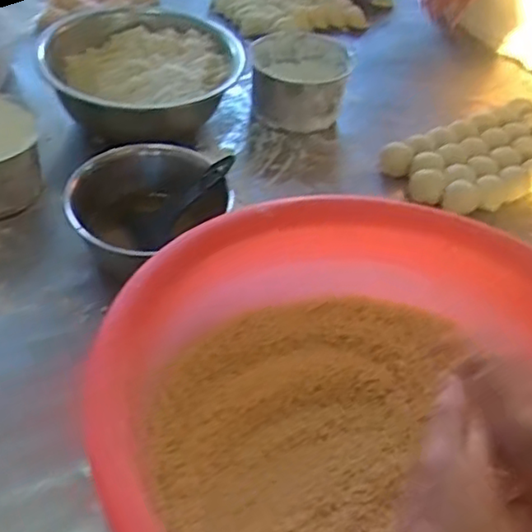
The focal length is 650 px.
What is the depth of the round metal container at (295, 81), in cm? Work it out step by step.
Endpoints: (251, 65), (354, 65)
Physical span: about 15.8 cm
Apparent span = 354 - 251 = 103 px
Depth = focal length * physical span / apparent span = 650 * 15.8 / 103 = 99.7 cm
